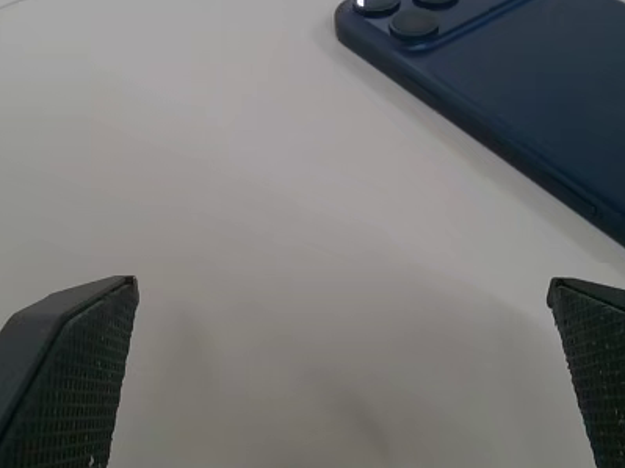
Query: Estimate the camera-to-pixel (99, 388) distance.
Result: It's roughly 83 millimetres from the lens.
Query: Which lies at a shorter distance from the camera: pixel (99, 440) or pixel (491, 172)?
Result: Pixel (99, 440) is closest.
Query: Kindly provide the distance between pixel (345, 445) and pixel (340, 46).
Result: Looks like 146 millimetres.
